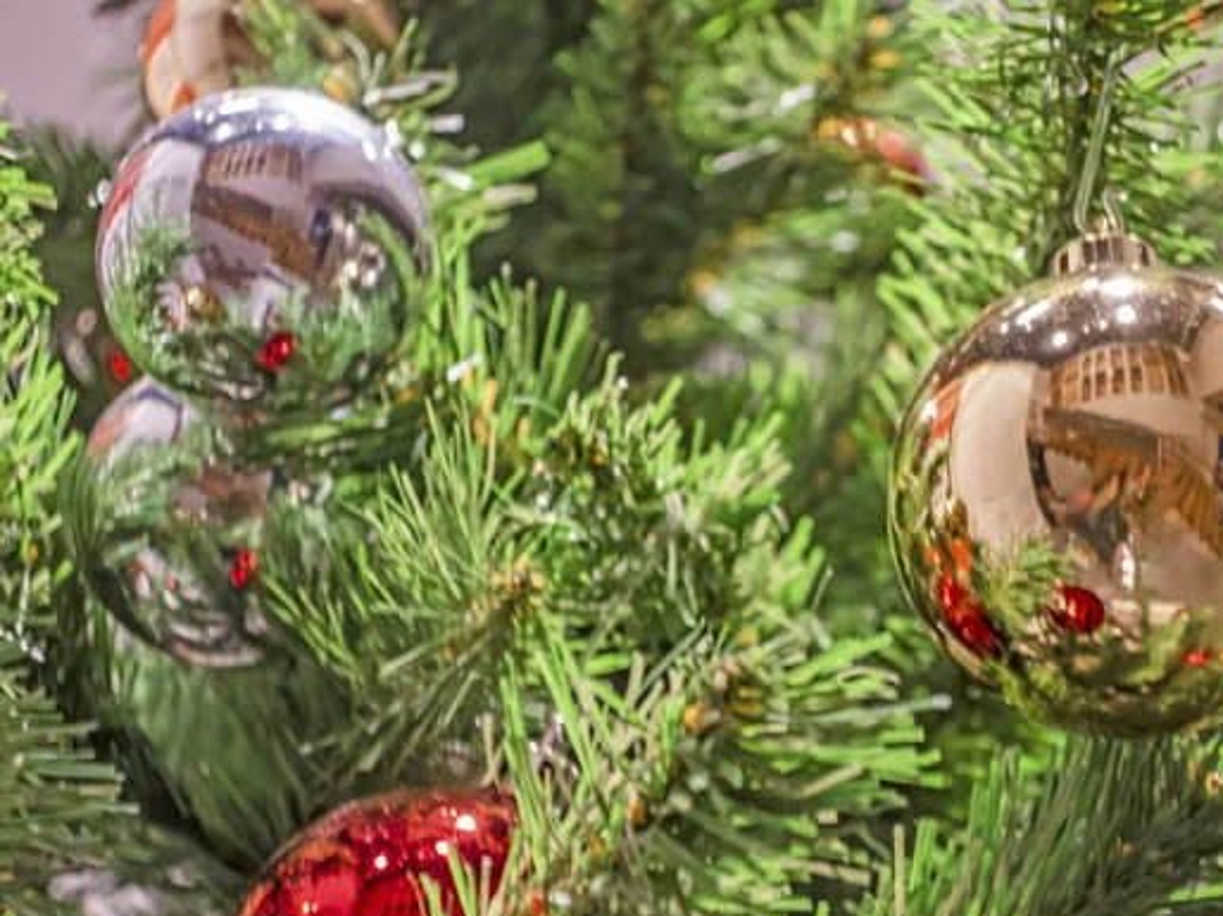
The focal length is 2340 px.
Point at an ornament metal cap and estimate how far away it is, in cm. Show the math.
Pixel: (1102, 253)
Edges: (1052, 260), (1152, 248)
Size in the image = sqrt((1152 - 1052)**2 + (260 - 248)**2) = 101 px
True size ~ 1.3 cm
Depth = focal length * true size / size in the image = 2340 * 1.3 / 101 = 30.1 cm
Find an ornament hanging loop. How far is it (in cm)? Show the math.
Pixel: (1100, 151)
Edges: (1088, 231), (1119, 46)
Size in the image = sqrt((1119 - 1088)**2 + (231 - 46)**2) = 188 px
True size ~ 2.6 cm
Depth = focal length * true size / size in the image = 2340 * 2.6 / 188 = 32.4 cm
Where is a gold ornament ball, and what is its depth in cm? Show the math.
Pixel: (1129, 496)
Edges: (1109, 234), (1143, 733)
Size in the image = sqrt((1143 - 1109)**2 + (733 - 234)**2) = 500 px
True size ~ 6.1 cm
Depth = focal length * true size / size in the image = 2340 * 6.1 / 500 = 28.5 cm
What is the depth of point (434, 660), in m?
0.339
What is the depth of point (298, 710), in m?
0.366
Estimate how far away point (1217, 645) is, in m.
0.282
